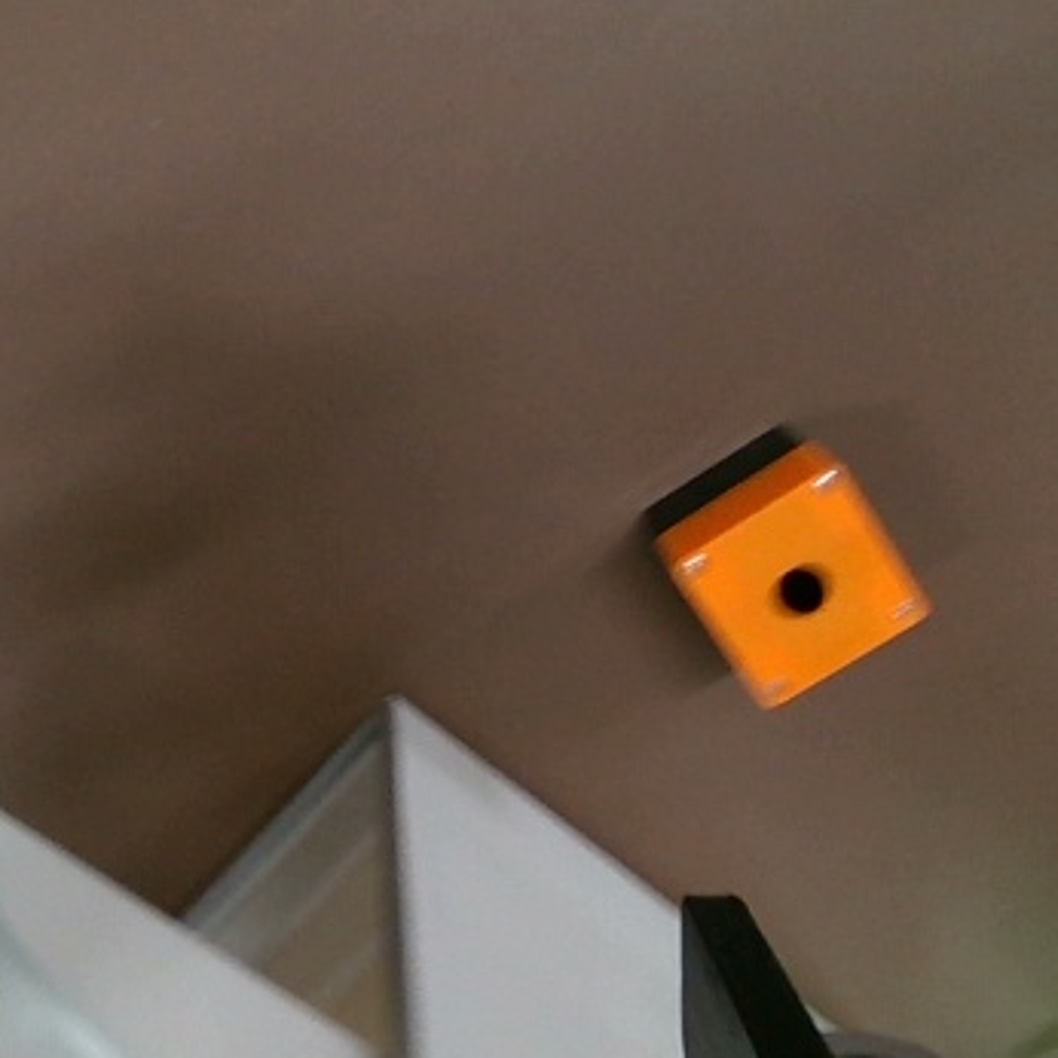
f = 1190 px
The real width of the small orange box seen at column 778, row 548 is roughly 77 millimeters.
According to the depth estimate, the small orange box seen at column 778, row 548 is 456 millimeters from the camera.
